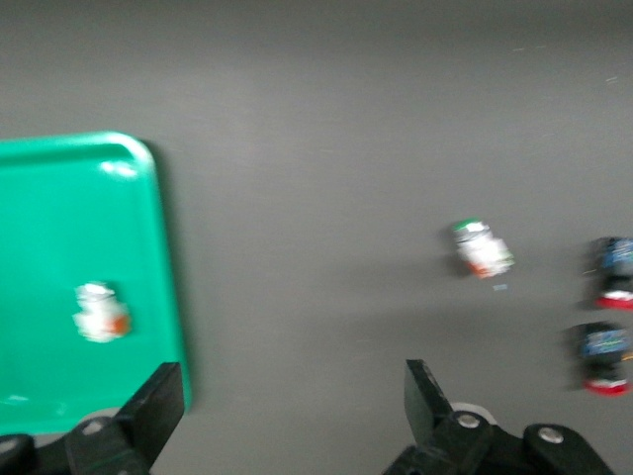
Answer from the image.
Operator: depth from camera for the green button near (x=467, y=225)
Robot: Looks like 40.5 cm.
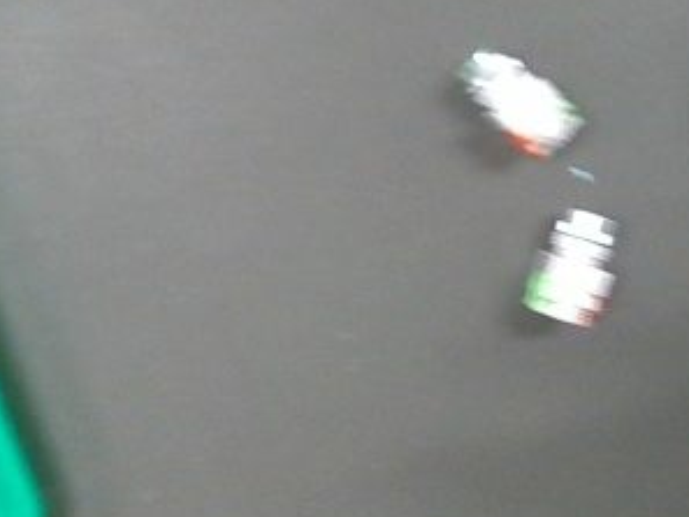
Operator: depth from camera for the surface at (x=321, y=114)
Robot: Looks like 53.7 cm.
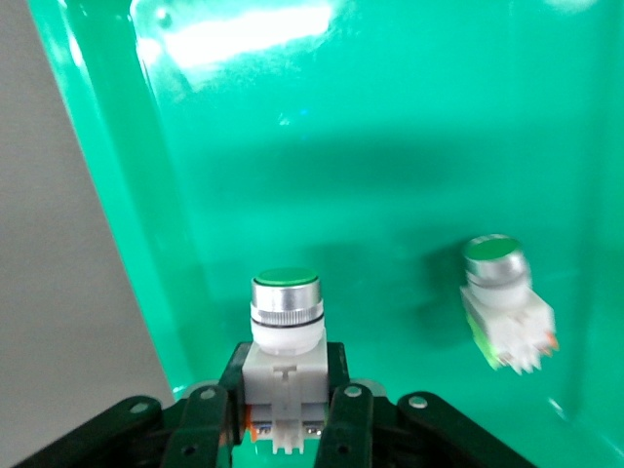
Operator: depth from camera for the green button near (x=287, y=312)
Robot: Looks like 13.7 cm.
